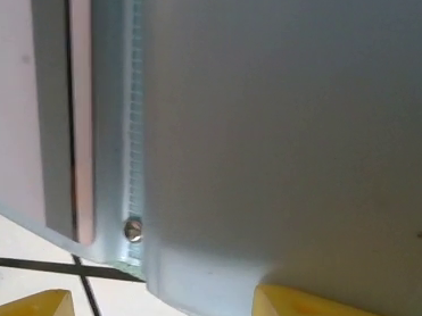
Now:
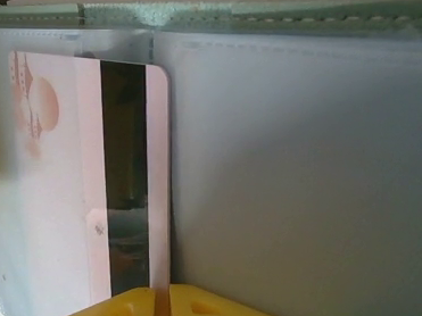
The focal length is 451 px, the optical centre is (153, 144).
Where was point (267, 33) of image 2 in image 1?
out of view
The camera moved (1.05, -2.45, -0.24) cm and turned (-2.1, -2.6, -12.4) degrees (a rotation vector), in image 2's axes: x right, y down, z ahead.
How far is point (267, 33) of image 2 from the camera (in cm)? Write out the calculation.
In image 1: out of view, so can't triangulate
Depth by eye ≈ 6.6 cm
